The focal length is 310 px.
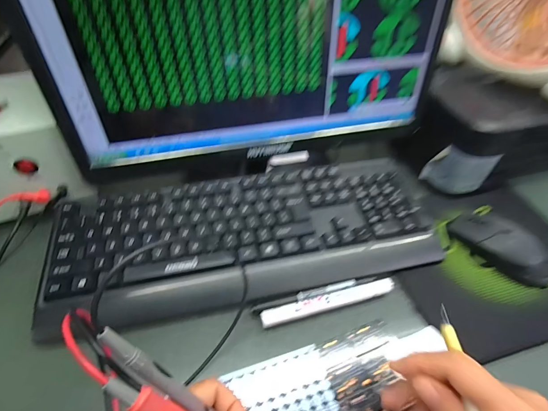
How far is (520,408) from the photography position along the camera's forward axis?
172mm

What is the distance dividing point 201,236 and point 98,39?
21.4 centimetres

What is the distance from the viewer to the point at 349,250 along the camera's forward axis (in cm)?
35.6

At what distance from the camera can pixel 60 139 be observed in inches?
12.95

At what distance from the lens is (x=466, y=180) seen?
42.0 cm

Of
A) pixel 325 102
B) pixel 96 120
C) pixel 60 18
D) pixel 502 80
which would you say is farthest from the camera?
pixel 502 80

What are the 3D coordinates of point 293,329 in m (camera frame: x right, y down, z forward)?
(0.019, 0.125, 0.310)

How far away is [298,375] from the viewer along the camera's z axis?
27.0cm

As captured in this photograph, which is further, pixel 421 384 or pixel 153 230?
pixel 153 230

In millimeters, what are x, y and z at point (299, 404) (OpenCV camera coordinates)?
(21, 165, 255)

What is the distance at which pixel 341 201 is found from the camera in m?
0.389

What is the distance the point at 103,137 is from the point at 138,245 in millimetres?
124

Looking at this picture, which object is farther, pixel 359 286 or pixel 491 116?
pixel 491 116

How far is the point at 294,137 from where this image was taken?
0.396 m

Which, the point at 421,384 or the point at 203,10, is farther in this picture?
the point at 203,10

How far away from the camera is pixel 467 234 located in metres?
0.377

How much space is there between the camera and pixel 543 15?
0.361m

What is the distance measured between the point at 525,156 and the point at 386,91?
214 mm

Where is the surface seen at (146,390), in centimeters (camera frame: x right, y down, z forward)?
(-7.5, 10.8, 18.0)

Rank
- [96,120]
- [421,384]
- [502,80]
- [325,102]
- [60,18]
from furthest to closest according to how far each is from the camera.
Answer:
1. [502,80]
2. [325,102]
3. [96,120]
4. [60,18]
5. [421,384]

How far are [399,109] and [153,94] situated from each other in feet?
1.012

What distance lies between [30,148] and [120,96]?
0.120 m

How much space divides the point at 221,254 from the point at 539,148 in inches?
17.53
